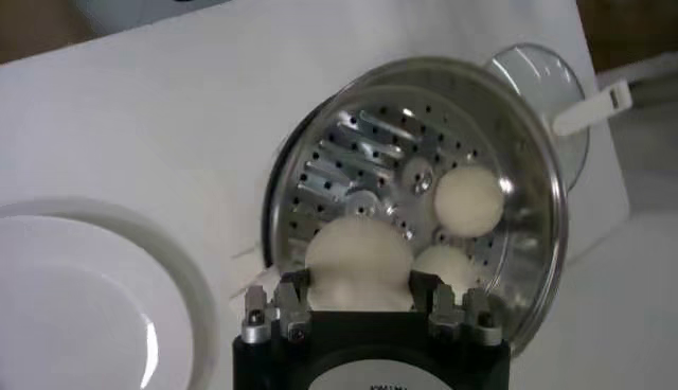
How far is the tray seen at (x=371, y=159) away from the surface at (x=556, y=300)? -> 47.6 centimetres.
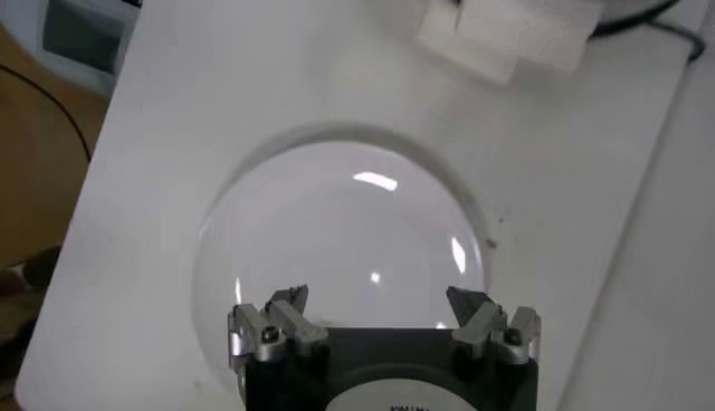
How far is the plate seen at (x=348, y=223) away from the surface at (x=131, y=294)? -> 24.9 centimetres.
